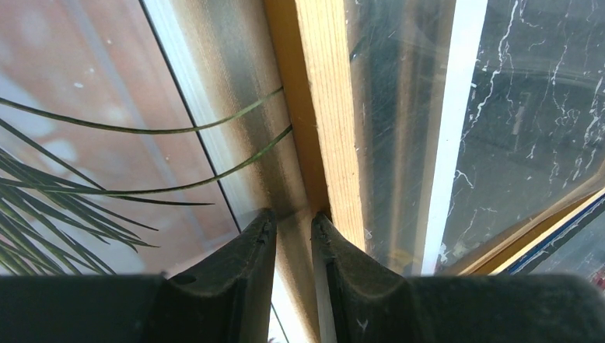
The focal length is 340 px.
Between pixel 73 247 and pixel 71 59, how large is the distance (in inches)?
2.49

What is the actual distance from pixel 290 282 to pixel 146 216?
9.2cm

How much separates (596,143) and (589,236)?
0.970ft

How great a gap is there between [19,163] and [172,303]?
8.3cm

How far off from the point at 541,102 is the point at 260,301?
0.758 ft

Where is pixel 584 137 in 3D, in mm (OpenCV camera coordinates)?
(247, -30, 295)

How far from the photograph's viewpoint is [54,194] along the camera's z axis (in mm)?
99

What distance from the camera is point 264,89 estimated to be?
0.12m

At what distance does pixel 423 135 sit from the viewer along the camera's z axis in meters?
0.17

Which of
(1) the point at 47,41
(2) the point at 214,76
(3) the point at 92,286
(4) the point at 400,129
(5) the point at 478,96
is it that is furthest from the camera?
(5) the point at 478,96

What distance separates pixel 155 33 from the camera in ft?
0.30

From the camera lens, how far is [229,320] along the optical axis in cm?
5.4

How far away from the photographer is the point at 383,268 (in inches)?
3.24

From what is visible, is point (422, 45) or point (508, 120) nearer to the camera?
point (422, 45)

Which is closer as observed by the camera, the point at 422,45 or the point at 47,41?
the point at 47,41

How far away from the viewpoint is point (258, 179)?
0.445 ft

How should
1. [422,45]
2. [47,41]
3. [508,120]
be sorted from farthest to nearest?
1. [508,120]
2. [422,45]
3. [47,41]

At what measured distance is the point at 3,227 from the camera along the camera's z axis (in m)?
0.10

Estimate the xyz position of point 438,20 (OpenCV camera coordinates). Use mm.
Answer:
(56, -62, 139)

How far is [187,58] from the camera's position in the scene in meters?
0.10

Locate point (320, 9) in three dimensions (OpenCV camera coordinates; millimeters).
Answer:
(5, -48, 100)

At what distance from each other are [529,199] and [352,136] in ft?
0.86
